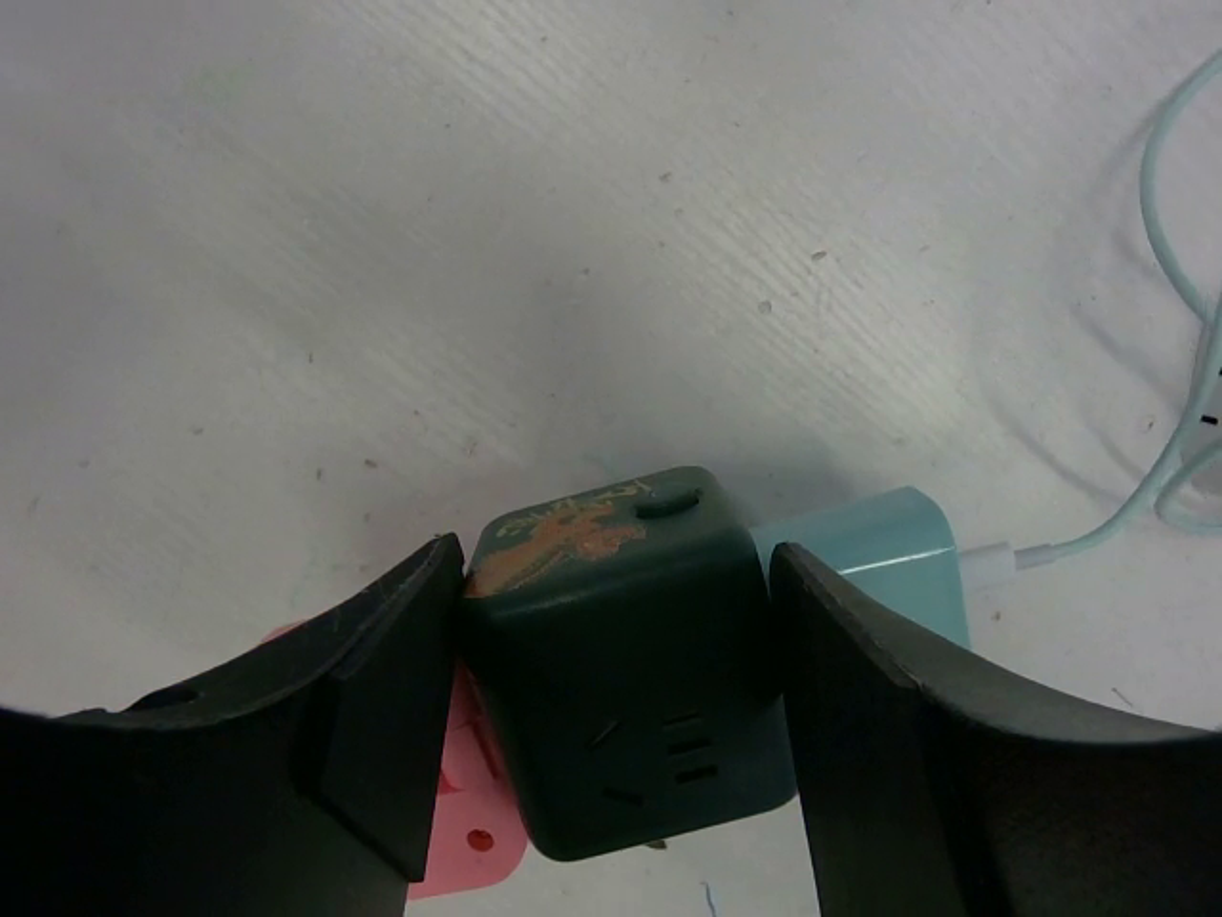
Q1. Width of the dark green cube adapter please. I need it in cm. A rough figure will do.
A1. 5 cm

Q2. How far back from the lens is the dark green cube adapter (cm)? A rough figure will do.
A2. 13 cm

